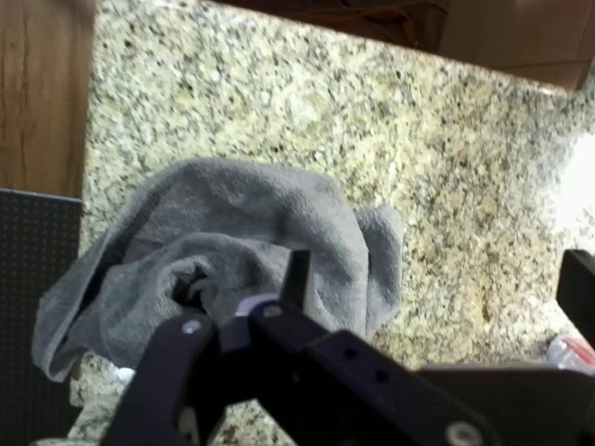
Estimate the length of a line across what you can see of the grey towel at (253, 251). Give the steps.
Real size: about 37.7 cm
Opposite edges: (59, 280), (397, 231)
Size in the image = sqrt((397 - 59)^2 + (280 - 231)^2) = 342 px
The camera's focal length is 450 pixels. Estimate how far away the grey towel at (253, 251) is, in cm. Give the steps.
Distance from the camera = focal length * real size / size in the image = 450 * 37.7 / 342 = 49.6 cm
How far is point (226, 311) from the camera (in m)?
0.444
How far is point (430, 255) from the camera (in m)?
0.583
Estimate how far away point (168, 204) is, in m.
0.510
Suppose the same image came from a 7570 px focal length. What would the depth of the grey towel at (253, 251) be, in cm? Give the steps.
Distance from the camera = focal length * real size / size in the image = 7570 * 37.7 / 342 = 834.5 cm
